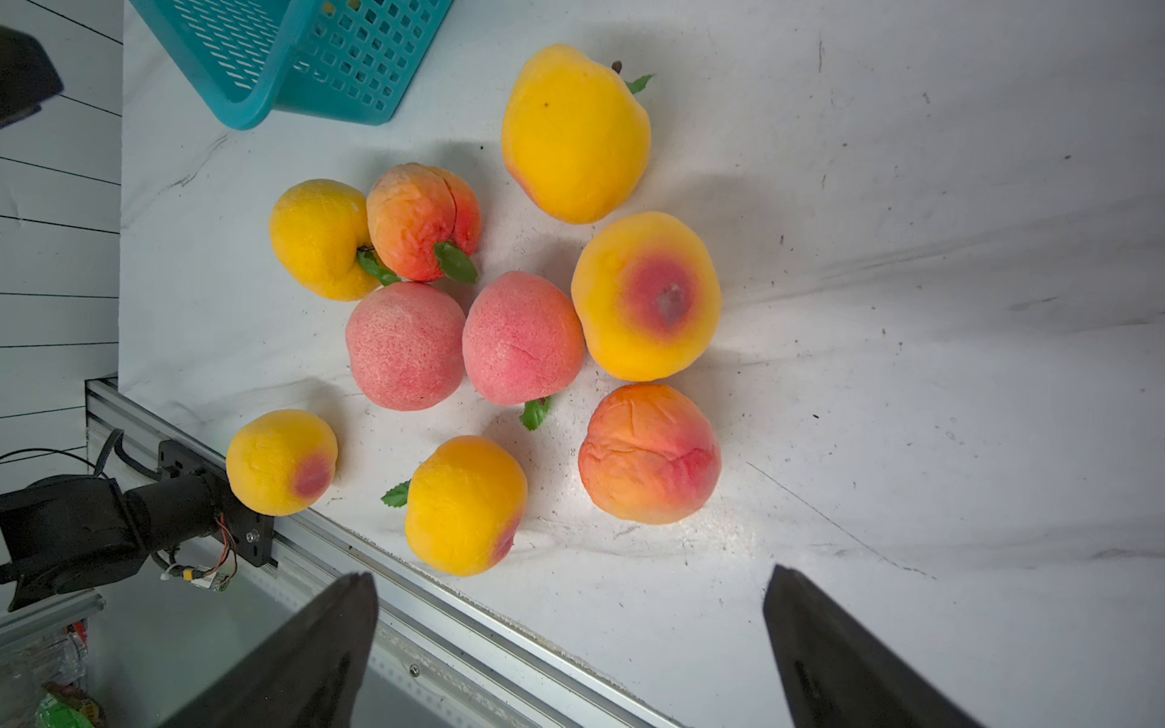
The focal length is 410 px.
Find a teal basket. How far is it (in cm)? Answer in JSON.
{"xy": [305, 56], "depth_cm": 22.6}
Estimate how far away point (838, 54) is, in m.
0.203
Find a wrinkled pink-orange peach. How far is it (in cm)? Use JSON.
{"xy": [523, 347], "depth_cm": 21.3}
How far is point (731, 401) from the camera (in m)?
0.234
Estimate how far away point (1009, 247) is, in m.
0.183
